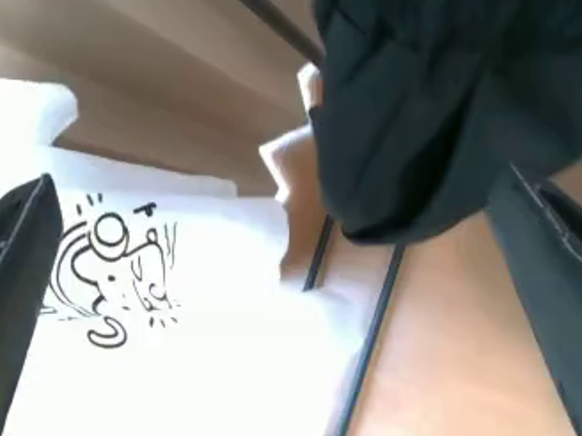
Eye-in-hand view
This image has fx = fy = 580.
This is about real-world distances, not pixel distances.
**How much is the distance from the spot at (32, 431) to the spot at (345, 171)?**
~0.27 metres

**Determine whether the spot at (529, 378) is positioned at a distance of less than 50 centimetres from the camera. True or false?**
false

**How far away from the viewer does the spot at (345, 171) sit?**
~0.22 metres

